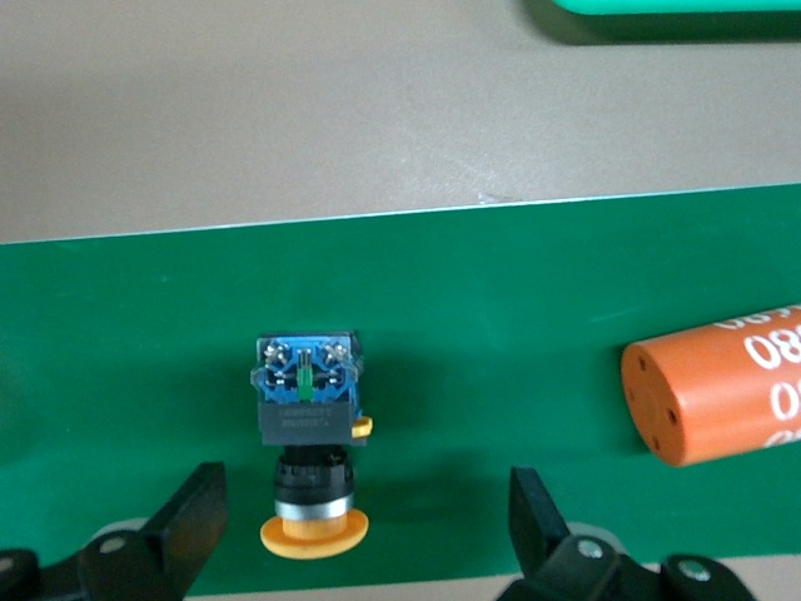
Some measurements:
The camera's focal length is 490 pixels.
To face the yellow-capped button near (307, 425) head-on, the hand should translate 2.2 centimetres to the left and 1.7 centimetres up.
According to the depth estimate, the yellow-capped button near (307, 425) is 16.7 centimetres from the camera.
